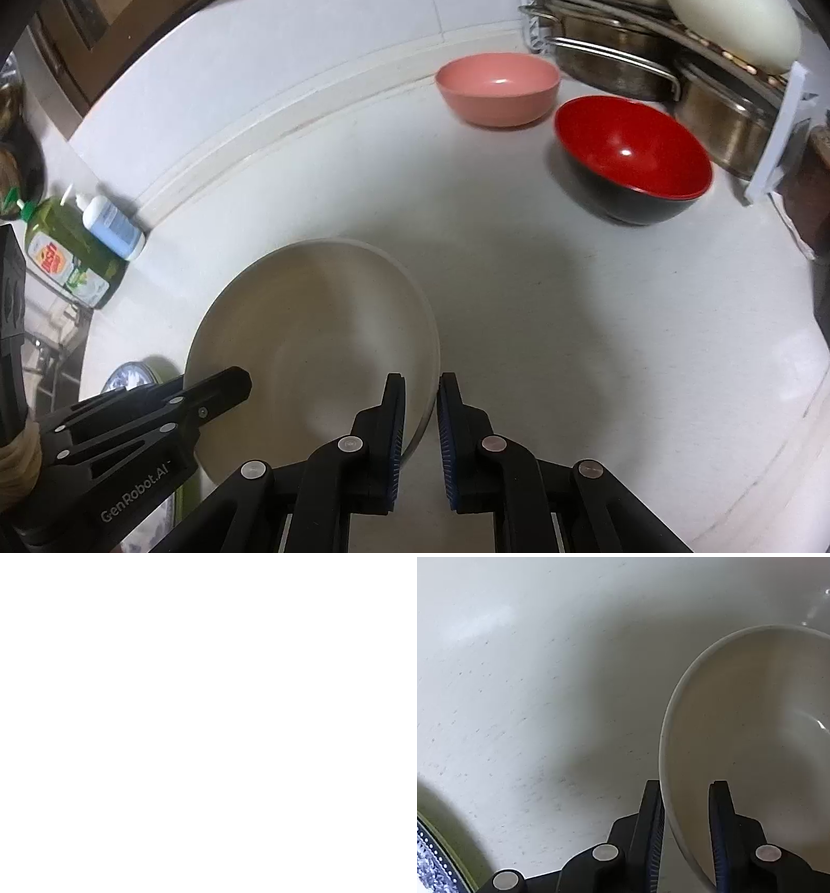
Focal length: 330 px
| depth reading for the cream bowl near column 798, row 729 | 152 millimetres |
| farther-by the spot at column 793, row 573 vs the spot at column 435, row 820 | 71 millimetres |
| range to the spot at column 427, row 762 | 187 millimetres |
| the spot at column 802, row 641 z distance from camera | 129 millimetres |
| range to the spot at column 481, row 819 | 174 millimetres |
